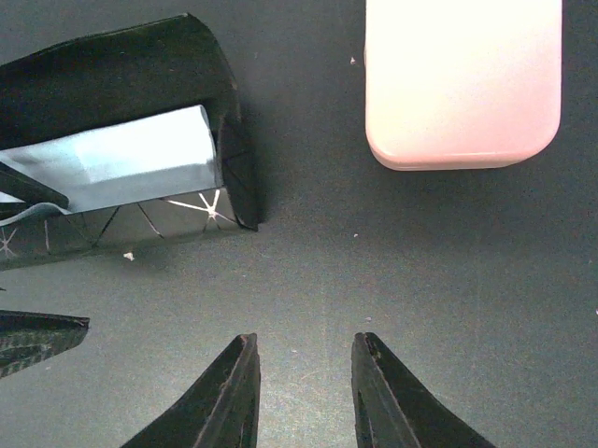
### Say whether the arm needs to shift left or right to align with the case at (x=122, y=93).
left

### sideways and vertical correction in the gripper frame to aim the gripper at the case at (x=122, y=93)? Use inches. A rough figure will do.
left by 3 in, up by 2 in

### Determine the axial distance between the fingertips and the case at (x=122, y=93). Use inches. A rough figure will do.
~4 in

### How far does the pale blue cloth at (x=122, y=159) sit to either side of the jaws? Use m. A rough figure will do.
left by 0.09 m

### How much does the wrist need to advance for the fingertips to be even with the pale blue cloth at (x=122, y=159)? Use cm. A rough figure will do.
~11 cm

